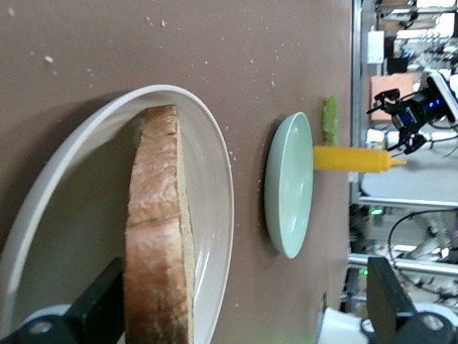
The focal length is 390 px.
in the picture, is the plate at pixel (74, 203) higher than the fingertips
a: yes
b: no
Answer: a
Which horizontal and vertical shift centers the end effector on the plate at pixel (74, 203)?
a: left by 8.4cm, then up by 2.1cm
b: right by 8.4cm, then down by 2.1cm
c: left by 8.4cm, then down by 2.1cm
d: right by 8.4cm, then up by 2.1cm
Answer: a
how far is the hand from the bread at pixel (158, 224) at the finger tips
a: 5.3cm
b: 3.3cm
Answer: a
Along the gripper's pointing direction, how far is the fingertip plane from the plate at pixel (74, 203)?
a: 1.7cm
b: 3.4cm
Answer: a
